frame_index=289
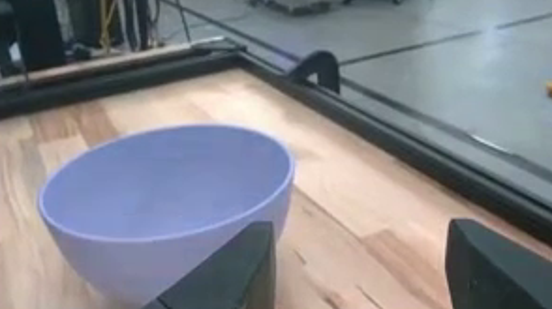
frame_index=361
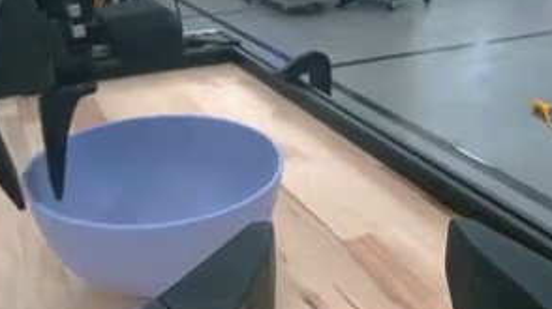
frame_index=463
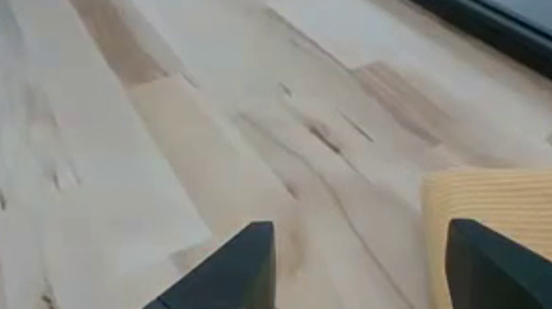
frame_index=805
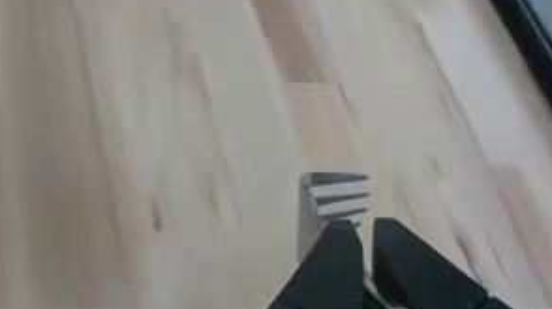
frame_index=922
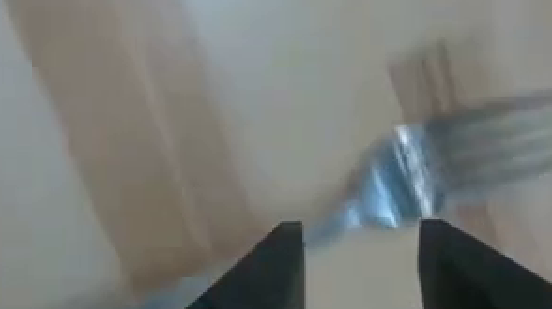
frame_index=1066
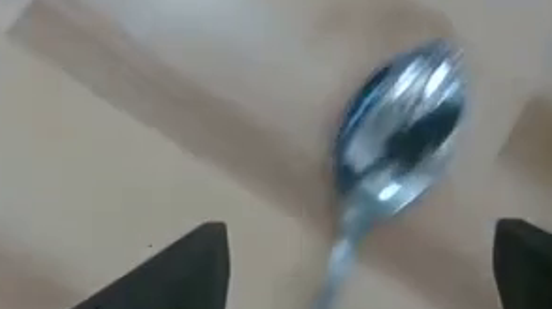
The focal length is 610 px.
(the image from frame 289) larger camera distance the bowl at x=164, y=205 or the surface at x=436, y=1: surface at x=436, y=1
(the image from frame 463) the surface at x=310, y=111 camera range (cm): 35
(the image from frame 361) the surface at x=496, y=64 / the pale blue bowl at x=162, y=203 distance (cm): 359
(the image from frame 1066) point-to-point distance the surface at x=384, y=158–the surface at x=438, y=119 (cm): 2
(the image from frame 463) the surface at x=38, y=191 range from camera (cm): 31
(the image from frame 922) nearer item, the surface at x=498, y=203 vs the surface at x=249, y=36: surface at x=249, y=36
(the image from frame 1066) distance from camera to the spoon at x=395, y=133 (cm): 20
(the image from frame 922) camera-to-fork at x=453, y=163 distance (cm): 19
